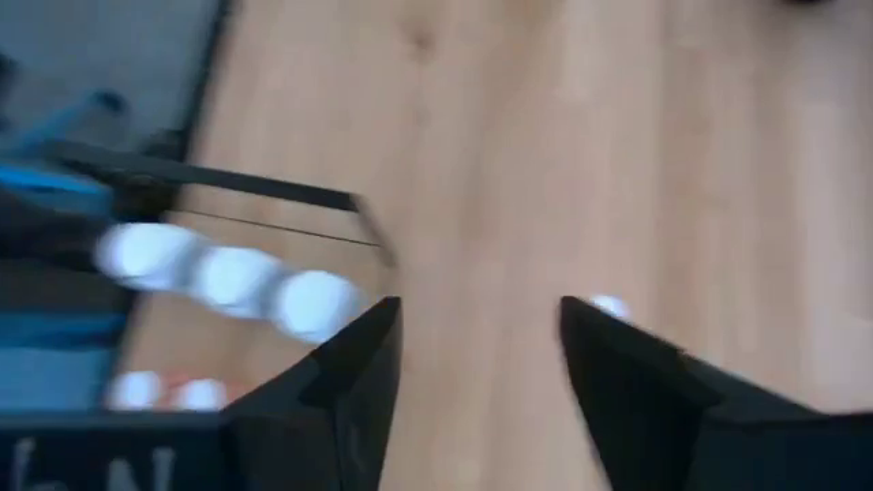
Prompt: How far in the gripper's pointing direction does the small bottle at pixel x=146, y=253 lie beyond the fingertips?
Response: 0.19 meters forward.

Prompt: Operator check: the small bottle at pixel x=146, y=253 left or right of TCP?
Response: Left, as far as I can tell.

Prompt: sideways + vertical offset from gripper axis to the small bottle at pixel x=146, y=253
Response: It's 0.21 meters left and 0.06 meters down in the gripper's frame.

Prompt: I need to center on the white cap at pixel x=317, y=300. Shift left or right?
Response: left

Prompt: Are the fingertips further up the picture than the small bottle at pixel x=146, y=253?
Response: No.

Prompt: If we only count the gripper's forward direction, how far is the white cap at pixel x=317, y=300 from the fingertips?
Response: Approx. 0.17 meters.

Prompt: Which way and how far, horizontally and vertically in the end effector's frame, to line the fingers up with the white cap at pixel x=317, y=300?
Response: The alignment correction needed for the white cap at pixel x=317, y=300 in the gripper frame is 0.09 meters left and 0.08 meters down.

